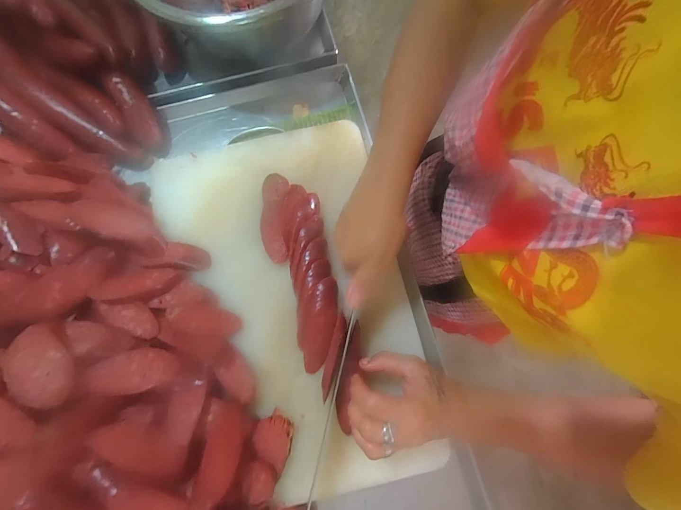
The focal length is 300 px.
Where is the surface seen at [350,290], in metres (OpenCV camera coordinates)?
(0.010, 0.036, 0.304)

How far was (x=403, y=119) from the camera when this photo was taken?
0.860 ft

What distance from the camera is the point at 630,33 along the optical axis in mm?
145

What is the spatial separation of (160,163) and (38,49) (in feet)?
0.706

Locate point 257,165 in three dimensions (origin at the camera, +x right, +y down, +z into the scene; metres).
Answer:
(-0.113, -0.122, 0.413)

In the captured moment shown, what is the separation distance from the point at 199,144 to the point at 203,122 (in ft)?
0.106

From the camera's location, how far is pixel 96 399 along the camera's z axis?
277 mm

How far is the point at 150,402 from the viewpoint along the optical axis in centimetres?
30.2

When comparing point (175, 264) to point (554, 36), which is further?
point (175, 264)

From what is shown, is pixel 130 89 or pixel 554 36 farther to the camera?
pixel 130 89

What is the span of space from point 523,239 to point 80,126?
543mm

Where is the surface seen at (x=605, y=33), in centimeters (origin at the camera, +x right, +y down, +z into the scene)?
(13.3, -11.1, 15.2)

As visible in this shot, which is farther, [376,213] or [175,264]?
[175,264]

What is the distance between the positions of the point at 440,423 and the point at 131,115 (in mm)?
518

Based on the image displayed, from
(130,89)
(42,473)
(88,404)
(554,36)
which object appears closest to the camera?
(554,36)

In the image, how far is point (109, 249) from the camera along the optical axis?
1.183ft

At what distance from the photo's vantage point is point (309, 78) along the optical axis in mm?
470

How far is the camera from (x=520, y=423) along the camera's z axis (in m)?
0.285

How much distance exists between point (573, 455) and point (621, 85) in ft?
0.981

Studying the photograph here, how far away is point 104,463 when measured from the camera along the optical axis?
0.851 feet

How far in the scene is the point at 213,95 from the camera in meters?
0.453

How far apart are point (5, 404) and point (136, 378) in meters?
0.089

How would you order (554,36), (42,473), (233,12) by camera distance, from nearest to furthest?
(554,36)
(42,473)
(233,12)
